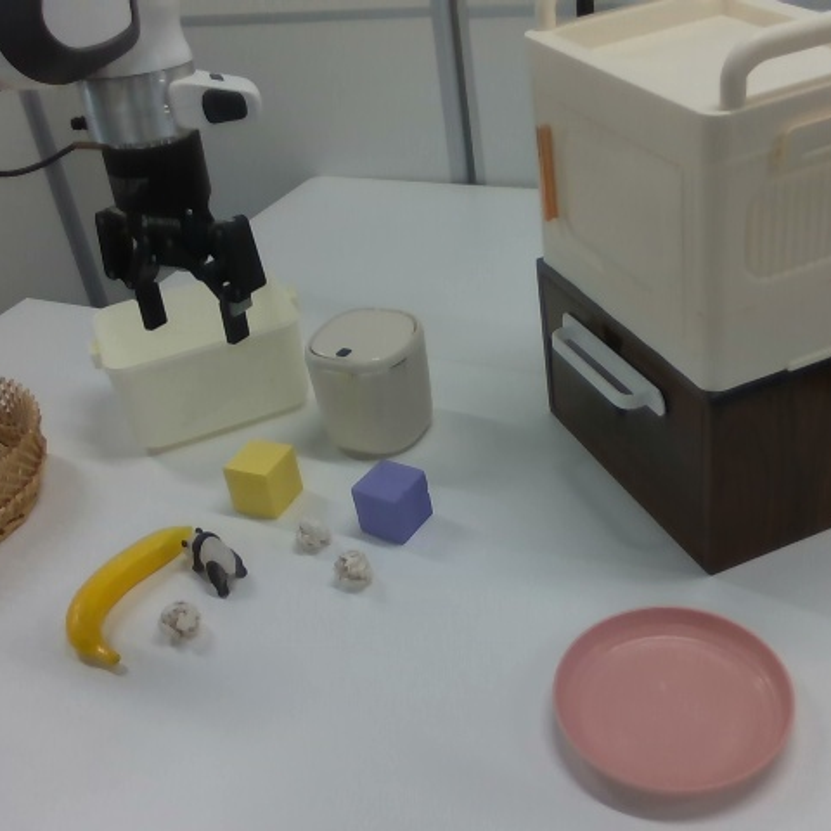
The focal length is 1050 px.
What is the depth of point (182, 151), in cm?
78.8
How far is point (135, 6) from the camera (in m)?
0.723
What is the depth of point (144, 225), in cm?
83.9
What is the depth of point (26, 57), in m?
0.659
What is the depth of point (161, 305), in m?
0.903
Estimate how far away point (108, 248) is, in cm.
87.2
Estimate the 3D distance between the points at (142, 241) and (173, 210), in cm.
5.3
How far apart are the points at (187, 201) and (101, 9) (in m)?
0.159
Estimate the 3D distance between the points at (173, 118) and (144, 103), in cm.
2.4
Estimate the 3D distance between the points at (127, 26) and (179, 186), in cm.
12.6
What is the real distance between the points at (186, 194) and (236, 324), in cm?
10.9
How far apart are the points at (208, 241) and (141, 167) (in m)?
0.081
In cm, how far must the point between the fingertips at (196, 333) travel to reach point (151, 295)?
5.2
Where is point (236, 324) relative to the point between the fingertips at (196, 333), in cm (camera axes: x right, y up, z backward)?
4.1, 0.4, 3.9
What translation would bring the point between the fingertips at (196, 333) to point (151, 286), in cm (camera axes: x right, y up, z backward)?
-4.0, 4.0, -0.7
